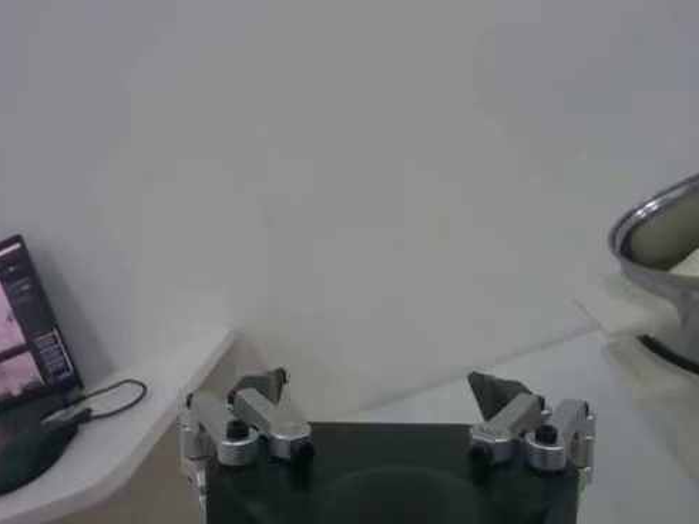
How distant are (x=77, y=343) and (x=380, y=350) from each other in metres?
0.48

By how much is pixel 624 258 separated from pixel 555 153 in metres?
0.31

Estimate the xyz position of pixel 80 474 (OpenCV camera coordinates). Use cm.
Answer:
(-24.7, 19.5, 43.1)

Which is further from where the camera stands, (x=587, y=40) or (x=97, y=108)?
(x=97, y=108)

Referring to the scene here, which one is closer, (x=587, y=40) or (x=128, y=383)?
(x=587, y=40)

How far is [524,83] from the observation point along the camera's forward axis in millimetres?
602

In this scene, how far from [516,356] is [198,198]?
52.0 cm

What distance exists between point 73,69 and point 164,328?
39.1cm

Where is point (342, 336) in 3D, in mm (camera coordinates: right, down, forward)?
(-11, 113, 711)

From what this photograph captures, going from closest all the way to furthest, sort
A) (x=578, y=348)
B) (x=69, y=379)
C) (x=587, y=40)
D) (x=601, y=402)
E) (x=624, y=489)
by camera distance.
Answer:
(x=624, y=489), (x=601, y=402), (x=587, y=40), (x=578, y=348), (x=69, y=379)

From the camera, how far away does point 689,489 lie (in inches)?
15.33

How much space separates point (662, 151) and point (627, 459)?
15.81 inches

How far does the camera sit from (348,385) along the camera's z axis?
2.390 feet

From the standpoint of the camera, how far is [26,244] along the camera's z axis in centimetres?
72.2

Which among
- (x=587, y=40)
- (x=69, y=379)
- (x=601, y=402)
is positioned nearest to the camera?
(x=601, y=402)

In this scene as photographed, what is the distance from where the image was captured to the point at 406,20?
595 millimetres

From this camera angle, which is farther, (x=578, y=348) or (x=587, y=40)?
(x=578, y=348)

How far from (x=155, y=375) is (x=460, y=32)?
60.8 cm

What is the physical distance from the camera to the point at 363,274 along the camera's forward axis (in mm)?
685

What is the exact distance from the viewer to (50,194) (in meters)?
0.70

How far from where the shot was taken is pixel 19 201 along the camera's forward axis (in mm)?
708

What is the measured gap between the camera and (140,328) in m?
0.74

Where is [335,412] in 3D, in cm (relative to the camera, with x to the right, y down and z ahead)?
(-2.2, 23.8, 74.1)
